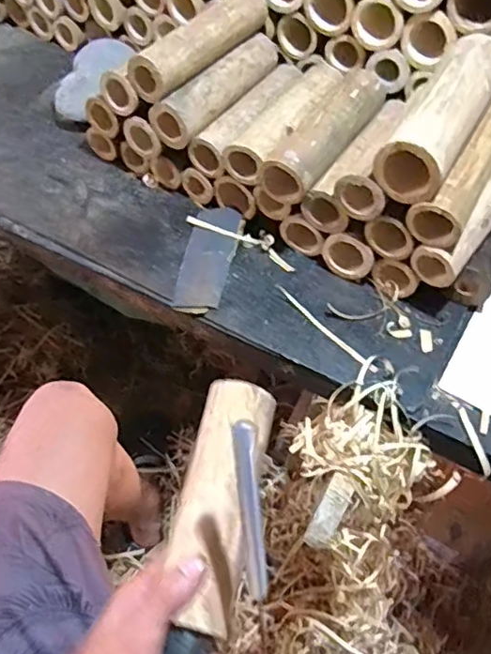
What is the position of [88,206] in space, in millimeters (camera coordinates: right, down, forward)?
(-178, -137, 651)

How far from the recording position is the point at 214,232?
0.63 m

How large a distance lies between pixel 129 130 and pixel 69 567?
0.44 metres

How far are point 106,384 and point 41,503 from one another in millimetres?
804

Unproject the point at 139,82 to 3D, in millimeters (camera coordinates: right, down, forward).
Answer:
(-107, -247, 575)

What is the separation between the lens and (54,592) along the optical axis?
1.584 feet

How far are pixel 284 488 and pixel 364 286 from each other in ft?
1.16

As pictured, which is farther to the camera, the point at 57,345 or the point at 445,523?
the point at 57,345

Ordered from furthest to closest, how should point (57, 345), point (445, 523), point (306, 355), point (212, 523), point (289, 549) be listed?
point (57, 345)
point (445, 523)
point (289, 549)
point (306, 355)
point (212, 523)

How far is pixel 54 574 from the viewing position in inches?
19.24

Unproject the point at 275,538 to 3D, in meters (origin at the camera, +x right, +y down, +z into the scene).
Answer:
(0.040, 0.280, 0.776)

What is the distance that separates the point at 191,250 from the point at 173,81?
0.556 ft

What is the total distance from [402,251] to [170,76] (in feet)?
0.93

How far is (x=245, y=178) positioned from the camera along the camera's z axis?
0.60 metres

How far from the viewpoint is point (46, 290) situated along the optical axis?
3.663 feet

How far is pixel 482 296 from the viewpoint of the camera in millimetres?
568

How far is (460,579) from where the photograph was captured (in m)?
0.92

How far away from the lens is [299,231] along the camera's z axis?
59.9 centimetres

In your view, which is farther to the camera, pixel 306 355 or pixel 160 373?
pixel 160 373

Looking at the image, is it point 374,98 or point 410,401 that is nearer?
point 410,401

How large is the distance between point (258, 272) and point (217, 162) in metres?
0.12

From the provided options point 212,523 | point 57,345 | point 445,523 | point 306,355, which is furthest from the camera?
point 57,345

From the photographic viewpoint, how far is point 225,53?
0.63 meters
